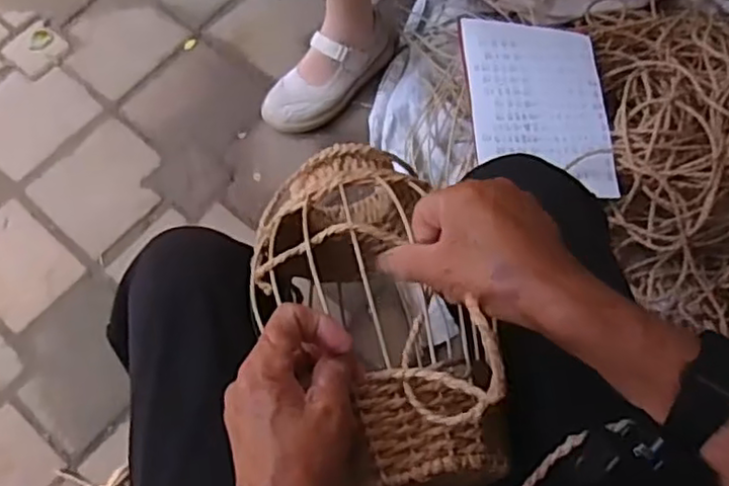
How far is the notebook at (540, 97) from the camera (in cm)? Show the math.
Opposite edges: (462, 19), (618, 197)
Physical span ≈ 31.4 cm
Span in the image = √((618 - 462)² + (197 - 19)²) = 237 px
Focal length ≈ 680 px
Depth = focal length · physical span / span in the image = 680 · 31.4 / 237 = 90.1 cm
